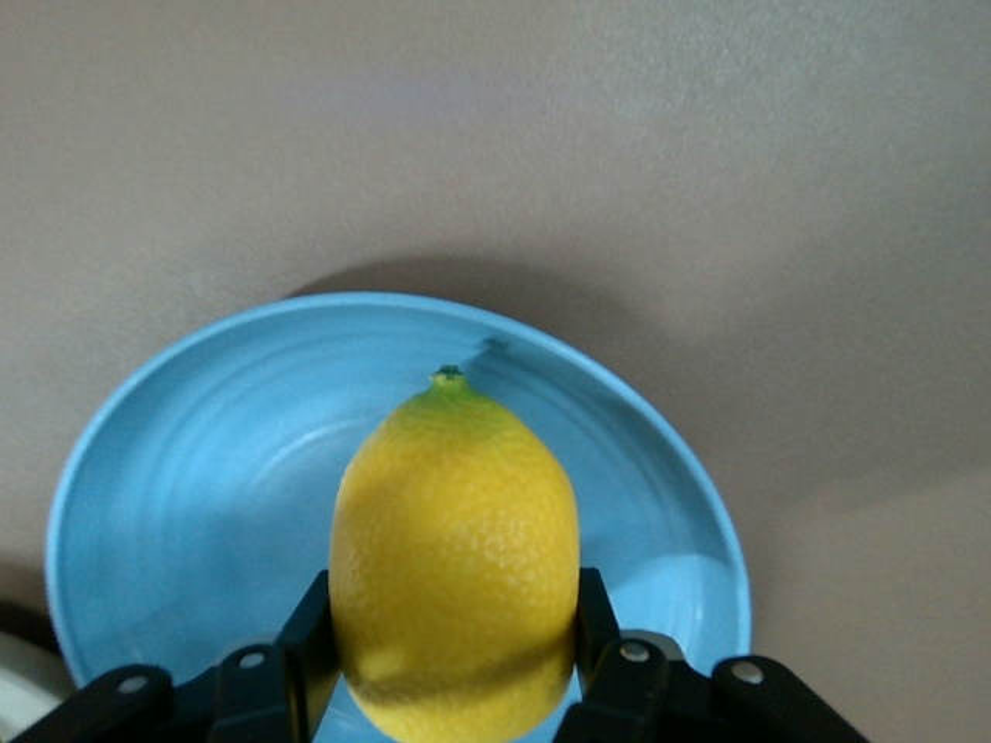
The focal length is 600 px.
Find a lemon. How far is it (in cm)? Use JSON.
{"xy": [454, 561], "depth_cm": 11.9}
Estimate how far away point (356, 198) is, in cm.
16.4
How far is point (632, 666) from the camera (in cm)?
10.9
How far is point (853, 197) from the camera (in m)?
0.15
